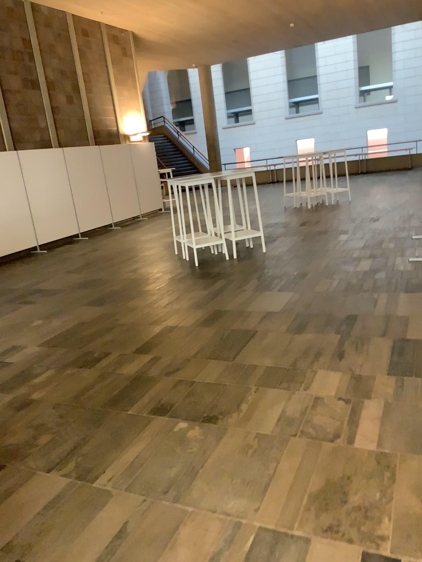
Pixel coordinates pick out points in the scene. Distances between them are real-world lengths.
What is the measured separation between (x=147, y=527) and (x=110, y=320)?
271cm

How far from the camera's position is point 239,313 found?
430 cm

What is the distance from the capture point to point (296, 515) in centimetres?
191

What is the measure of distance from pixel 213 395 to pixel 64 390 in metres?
1.06

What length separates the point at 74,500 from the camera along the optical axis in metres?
2.15

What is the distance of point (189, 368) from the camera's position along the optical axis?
10.9 feet

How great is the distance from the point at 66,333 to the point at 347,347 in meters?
2.49

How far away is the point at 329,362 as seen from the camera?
3.17 metres

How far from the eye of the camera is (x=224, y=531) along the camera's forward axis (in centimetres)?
188

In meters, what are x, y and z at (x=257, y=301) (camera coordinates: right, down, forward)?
(0.46, 0.26, 4.61)

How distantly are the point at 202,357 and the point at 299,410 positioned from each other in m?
1.02

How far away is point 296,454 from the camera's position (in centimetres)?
229

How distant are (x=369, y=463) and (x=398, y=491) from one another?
21 centimetres

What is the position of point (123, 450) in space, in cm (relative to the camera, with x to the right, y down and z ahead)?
(-46, 93, 248)

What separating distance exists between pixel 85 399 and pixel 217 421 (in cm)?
95

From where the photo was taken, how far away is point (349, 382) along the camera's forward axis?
2885 millimetres

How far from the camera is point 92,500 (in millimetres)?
2137

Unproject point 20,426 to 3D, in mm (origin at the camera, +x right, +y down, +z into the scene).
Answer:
(-1154, 917, 2834)
